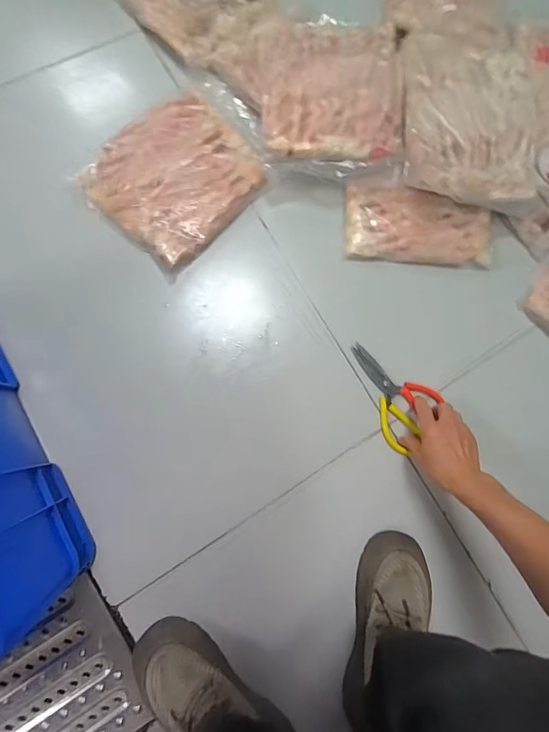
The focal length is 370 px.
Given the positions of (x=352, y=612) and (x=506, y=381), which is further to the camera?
(x=506, y=381)

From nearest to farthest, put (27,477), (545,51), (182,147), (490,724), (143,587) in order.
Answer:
(490,724)
(27,477)
(143,587)
(182,147)
(545,51)

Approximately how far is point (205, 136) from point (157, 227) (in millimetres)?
178

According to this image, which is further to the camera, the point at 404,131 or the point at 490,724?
the point at 404,131

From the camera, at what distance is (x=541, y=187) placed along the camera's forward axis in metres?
0.65

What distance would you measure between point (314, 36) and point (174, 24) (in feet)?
0.79

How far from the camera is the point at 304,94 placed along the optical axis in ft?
1.98

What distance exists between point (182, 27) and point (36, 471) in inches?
29.67

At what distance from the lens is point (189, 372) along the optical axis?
605 millimetres

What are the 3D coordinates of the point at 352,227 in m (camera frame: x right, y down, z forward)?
(0.133, -0.238, 0.638)

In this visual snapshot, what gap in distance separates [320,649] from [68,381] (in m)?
0.56

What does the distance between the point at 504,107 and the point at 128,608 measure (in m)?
0.98

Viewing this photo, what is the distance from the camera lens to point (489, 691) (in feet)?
0.81

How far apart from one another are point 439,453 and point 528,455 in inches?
11.81

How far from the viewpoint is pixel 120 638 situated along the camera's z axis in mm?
522

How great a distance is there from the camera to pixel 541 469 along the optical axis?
0.67m

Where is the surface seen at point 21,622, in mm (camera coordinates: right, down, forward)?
(-239, 242, 350)

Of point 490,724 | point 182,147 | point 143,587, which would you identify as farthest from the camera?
point 182,147

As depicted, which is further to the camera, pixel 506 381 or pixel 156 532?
pixel 506 381

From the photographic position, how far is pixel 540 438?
67.3 cm

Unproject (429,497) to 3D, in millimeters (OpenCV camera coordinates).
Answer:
(253, 214, 604)

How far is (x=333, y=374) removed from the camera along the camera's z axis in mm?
620

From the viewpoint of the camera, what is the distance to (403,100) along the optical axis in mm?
625
